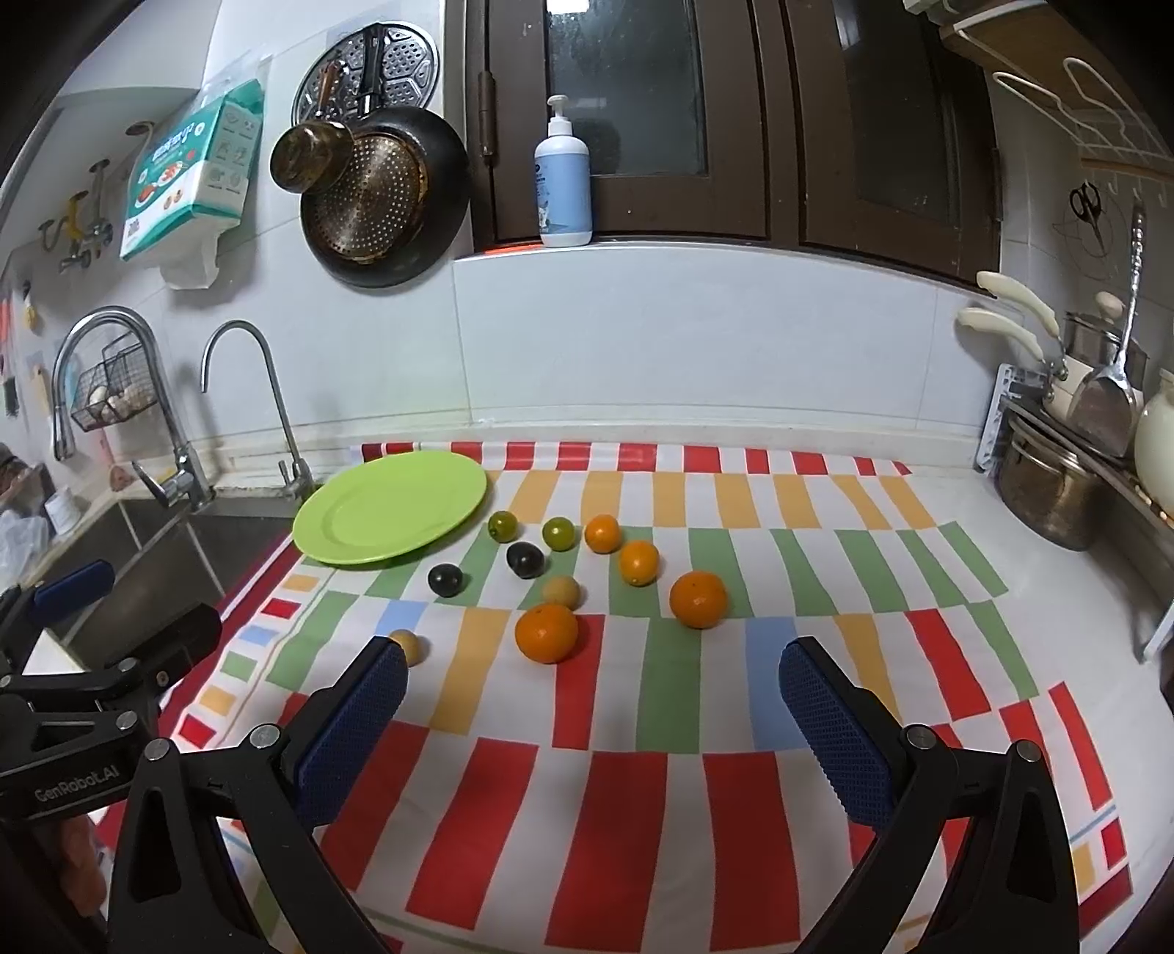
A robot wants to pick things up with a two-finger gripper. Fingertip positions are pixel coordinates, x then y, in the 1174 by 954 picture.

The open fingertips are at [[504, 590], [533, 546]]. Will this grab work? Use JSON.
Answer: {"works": true}

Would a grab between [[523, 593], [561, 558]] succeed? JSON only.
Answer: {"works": false, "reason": "slips"}

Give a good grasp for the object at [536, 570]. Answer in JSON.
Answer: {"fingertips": [[496, 561], [555, 577]]}

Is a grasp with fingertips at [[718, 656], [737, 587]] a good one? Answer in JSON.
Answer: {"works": false, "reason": "slips"}

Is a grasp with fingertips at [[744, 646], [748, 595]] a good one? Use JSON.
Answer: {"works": false, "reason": "misses"}

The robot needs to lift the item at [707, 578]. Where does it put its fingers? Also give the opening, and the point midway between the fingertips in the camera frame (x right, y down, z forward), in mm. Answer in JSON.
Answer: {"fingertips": [[650, 619], [740, 607]], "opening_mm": 66, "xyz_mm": [72, 76, 304]}

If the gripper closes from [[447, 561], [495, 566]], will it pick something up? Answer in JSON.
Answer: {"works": false, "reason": "misses"}

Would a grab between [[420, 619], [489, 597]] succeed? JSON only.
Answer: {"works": false, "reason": "misses"}

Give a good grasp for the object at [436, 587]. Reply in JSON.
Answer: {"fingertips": [[424, 583], [473, 590]]}

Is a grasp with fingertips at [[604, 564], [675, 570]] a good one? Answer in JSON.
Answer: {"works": true}

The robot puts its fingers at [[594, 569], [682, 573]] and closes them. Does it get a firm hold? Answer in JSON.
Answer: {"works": true}

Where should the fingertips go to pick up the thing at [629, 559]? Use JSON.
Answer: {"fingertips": [[606, 570], [670, 575]]}

